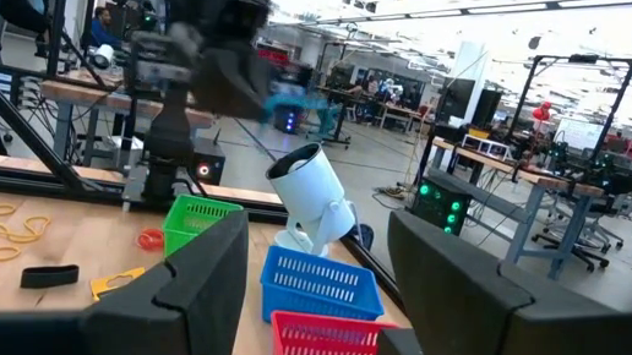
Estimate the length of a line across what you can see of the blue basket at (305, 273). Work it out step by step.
True size ≈ 15.7 cm
Edge pixels: (262, 284), (375, 282)
Apparent size = √((375 - 262)² + (284 - 282)²) = 113 px
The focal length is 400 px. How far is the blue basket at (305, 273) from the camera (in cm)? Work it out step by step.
Distance = focal length · true size / apparent size = 400 · 15.7 / 113 = 55.6 cm
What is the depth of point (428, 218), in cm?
360.1
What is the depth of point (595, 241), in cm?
425.9
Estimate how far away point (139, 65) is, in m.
0.331
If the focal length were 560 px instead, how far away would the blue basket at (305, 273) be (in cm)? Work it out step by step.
Distance = focal length · true size / apparent size = 560 · 15.7 / 113 = 77.8 cm
